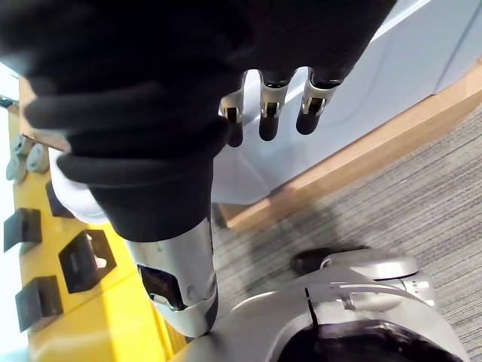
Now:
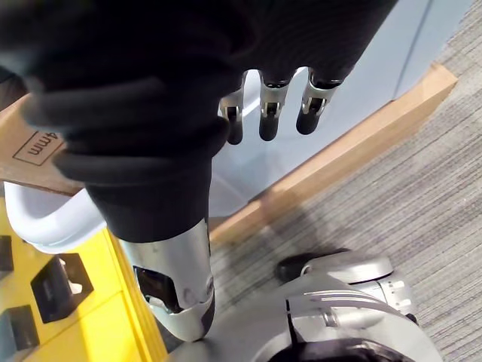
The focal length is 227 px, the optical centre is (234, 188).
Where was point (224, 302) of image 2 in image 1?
[237, 289]
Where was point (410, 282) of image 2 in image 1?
[434, 284]
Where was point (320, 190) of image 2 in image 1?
[344, 185]
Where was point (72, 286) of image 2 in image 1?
[97, 261]
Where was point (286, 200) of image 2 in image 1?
[308, 194]
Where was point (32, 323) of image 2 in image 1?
[57, 292]
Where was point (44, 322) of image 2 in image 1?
[70, 292]
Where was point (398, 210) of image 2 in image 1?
[426, 211]
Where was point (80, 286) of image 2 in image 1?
[104, 261]
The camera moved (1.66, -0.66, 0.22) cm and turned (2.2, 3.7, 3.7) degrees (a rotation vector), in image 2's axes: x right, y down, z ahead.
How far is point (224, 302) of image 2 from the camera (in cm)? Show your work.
Match in image 1: (237, 289)
Lens distortion: small
Corrected for the turn = (237, 289) rotated by (-2.2, -3.7, -3.7) degrees = (229, 300)
Parallax in x = 229 - 224 = 5 px, too small to triangulate
Depth ≈ 61.1 cm
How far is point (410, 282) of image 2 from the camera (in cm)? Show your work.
Match in image 1: (434, 284)
Lens distortion: small
Corrected for the turn = (434, 284) rotated by (-2.2, -3.7, -3.7) degrees = (418, 277)
Parallax in x = 418 - 410 = 8 px, too small to triangulate
Depth ≈ 47.7 cm
